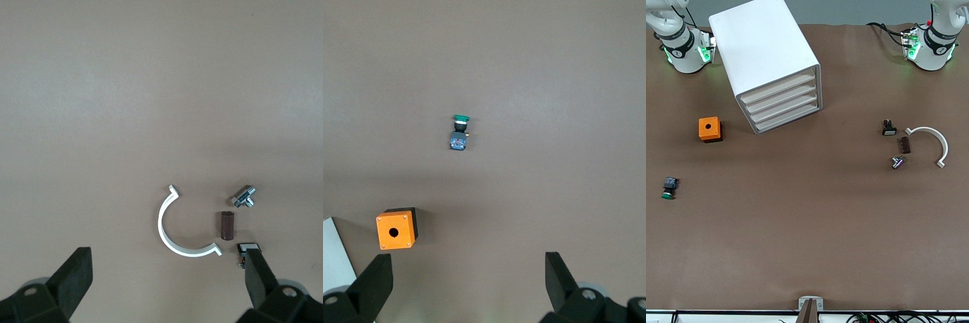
sensor-to-table near (167, 270) distance:
63 centimeters
pixel (241, 170) depth from viewpoint:
58 centimeters
pixel (56, 113) camera distance:
58 centimeters
distance camera to pixel (2, 106):
58 centimeters
pixel (55, 145) distance from viewpoint:
59 centimeters
pixel (71, 115) depth value:
58 centimeters
Euclidean pixel (276, 265)–the table near (167, 270):
27 centimeters
Euclidean pixel (71, 115)–pixel (55, 145):
7 centimeters
